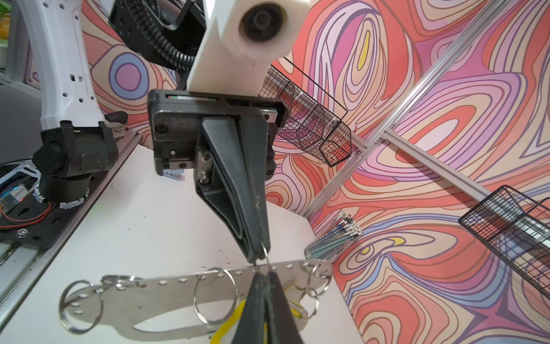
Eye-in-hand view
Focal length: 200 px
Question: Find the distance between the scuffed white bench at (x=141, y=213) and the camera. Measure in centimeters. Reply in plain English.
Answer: The scuffed white bench at (x=141, y=213) sits about 42.0 cm away.

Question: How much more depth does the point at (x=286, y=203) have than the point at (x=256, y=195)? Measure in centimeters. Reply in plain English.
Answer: Roughly 79.5 cm farther from the camera.

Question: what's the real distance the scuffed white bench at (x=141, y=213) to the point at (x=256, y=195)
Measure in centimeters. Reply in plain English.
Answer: My estimate is 41.9 cm.

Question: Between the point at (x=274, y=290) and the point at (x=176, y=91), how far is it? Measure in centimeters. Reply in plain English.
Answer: About 12.6 cm, straight-line.

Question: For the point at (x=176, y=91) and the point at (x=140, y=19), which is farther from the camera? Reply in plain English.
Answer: My answer is the point at (x=140, y=19).

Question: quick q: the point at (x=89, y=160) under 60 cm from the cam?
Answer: yep

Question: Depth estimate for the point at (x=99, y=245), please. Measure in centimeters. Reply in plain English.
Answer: Roughly 32.8 cm.

